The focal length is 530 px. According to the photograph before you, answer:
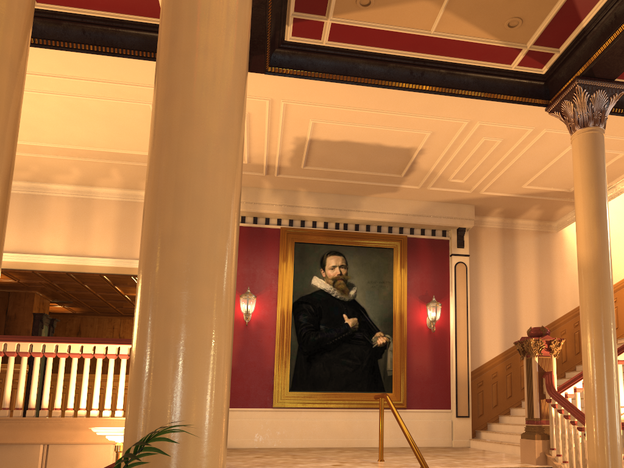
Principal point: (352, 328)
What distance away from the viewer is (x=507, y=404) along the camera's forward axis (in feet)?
35.5

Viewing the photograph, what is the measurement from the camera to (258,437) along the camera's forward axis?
31.5 ft

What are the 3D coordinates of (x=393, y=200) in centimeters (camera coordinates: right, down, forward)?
(75, -250, 1038)

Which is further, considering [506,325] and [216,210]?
[506,325]

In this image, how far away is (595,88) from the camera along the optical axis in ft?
19.6

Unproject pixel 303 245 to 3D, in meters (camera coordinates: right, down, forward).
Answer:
(-0.99, -1.60, 10.30)

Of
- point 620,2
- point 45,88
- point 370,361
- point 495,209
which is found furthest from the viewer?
point 495,209

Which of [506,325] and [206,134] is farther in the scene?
[506,325]

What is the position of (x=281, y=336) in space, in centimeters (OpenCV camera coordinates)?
(-134, 14, 989)

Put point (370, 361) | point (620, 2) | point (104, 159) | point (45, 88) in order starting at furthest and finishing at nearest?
point (370, 361) > point (104, 159) > point (45, 88) > point (620, 2)

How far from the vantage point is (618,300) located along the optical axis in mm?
11658

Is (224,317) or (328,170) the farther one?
(328,170)

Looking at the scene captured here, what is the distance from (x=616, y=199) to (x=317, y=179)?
7119mm

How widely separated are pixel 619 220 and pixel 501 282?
10.8 feet

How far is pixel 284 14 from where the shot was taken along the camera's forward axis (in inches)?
213

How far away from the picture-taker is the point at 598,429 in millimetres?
5546

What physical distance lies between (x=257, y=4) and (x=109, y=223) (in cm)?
633

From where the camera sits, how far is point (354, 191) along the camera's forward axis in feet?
33.0

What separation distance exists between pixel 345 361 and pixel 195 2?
8.34m

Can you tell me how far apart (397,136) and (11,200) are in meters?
7.13

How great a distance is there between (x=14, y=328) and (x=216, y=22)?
11742 millimetres

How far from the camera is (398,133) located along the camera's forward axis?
7972mm

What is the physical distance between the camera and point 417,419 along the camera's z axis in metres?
10.2
